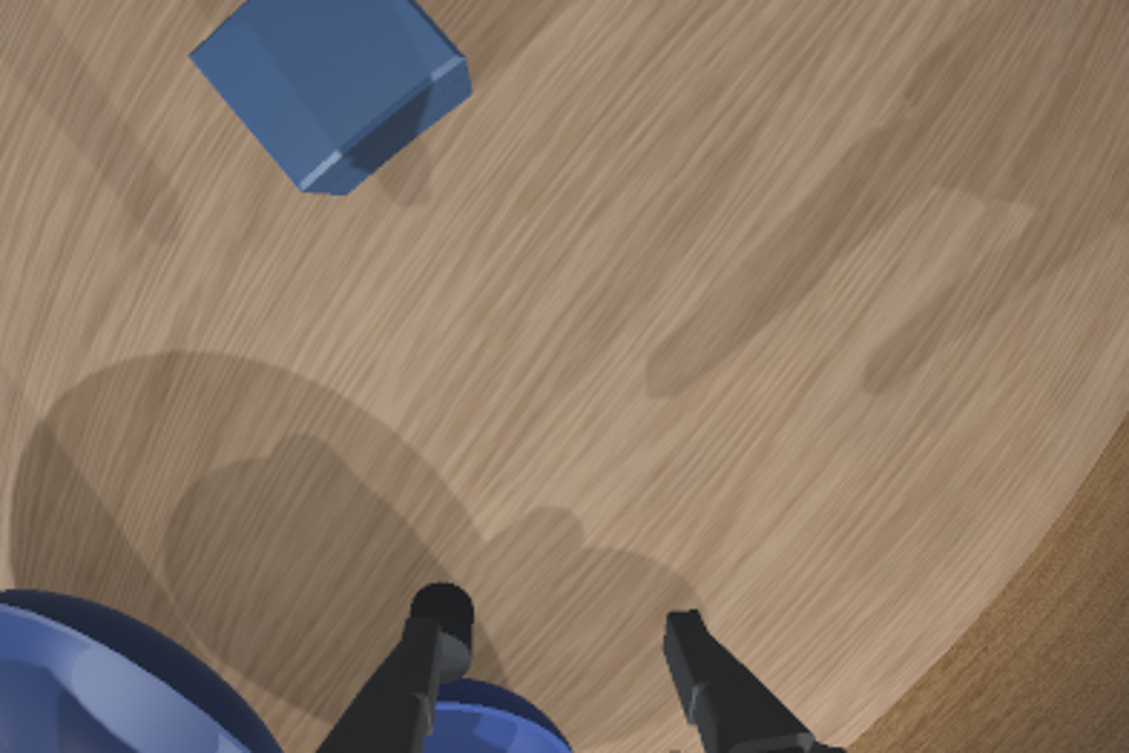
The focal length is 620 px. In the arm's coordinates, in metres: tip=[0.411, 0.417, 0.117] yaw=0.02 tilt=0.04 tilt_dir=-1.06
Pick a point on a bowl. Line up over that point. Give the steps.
Bowl: at (107, 742)
Where the gripper would land: (541, 540)
Error right in the image ≈ -0.201 m
Error up in the image ≈ -0.111 m
Image right, in the arm's axes = (cos(yaw), sin(yaw)) = (cos(0.02), sin(0.02)) = (1.000, 0.020)
Image up, in the arm's axes = (-sin(yaw), cos(yaw)) = (-0.020, 1.000)
Move = error right · image right + error up · image up = -0.201 · (1.000, 0.020) + (-0.111) · (-0.020, 1.000) = (-0.199, -0.115) m
Goal = tip + move = (0.411, 0.417) + (-0.199, -0.115) = (0.212, 0.302) m
Length of the move = √((-0.199)² + (-0.115)²) = 0.230 m
Already lined up (within 0.02 m)? 0.230 ≥ 0.02, so no
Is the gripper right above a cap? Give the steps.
Cap: at (455, 625)
Where the gripper would land: (541, 540)
Error right in the image ≈ -0.027 m
Error up in the image ≈ -0.016 m
Image right, in the arm's axes = (cos(yaw), sin(yaw)) = (cos(0.02), sin(0.02)) = (1.000, 0.020)
Image up, in the arm's axes = (-sin(yaw), cos(yaw)) = (-0.020, 1.000)
Move = error right · image right + error up · image up = -0.027 · (1.000, 0.020) + (-0.016) · (-0.020, 1.000) = (-0.027, -0.017) m
Goal = tip + move = (0.411, 0.417) + (-0.027, -0.017) = (0.384, 0.400) m
Length of the move = √((-0.027)² + (-0.017)²) = 0.032 m
Lined up (within 0.02 m)? 0.032 ≥ 0.02, so no
